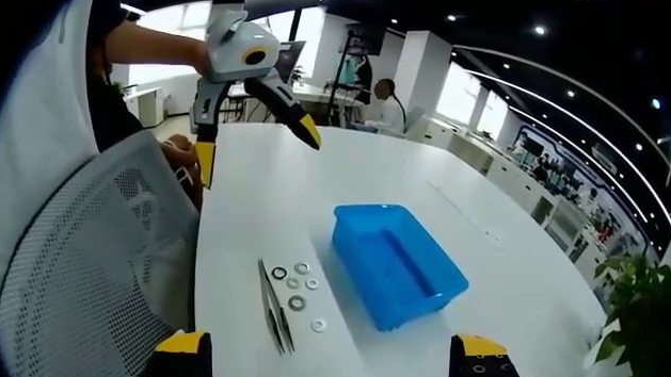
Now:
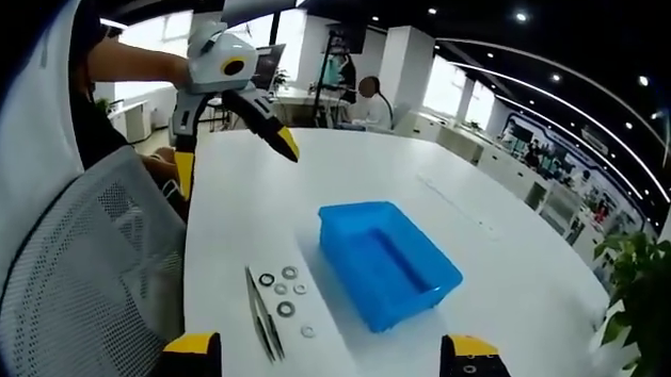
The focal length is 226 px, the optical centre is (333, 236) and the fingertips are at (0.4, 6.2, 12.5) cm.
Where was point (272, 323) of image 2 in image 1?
[284, 316]
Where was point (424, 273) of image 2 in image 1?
[431, 277]
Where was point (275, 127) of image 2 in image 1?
[298, 114]
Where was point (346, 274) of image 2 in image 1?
[357, 272]
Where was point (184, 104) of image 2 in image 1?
[205, 92]
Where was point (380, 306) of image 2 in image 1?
[388, 306]
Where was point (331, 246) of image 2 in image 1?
[343, 244]
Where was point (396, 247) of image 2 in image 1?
[405, 250]
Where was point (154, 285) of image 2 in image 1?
[157, 270]
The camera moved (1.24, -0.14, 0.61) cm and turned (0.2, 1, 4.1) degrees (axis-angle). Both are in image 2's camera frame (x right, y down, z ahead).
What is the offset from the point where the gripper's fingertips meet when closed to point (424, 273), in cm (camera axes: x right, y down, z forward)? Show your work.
Same point in image 1: (431, 277)
Lens distortion: small
With the camera's turn undone = (431, 277) rotated by (-0.2, -1, -4.1) degrees = (429, 271)
Shift in x = 429 − 424 = 5 px, too small to triangulate
Estimated depth ≈ 28.3 cm
Right of the camera ≈ 12.1 cm
Down from the camera ≈ 5.0 cm
From the fingertips = (right, down, depth) − fingertips = (12.1, 5.0, 28.3) − (0.4, 6.2, 12.5) = (11.7, -1.2, 15.8) cm
Between the fingers? no
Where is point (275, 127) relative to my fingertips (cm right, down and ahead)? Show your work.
Same point in image 1: (298, 114)
Lens distortion: too large to triangulate
Estimated depth ≈ 25.3 cm
Right of the camera ≈ -7.2 cm
Down from the camera ≈ -13.7 cm
From the fingertips = (right, down, depth) − fingertips = (-7.2, -13.7, 25.3) − (0.4, 6.2, 12.5) = (-7.6, -19.9, 12.8) cm
Between the fingers? no
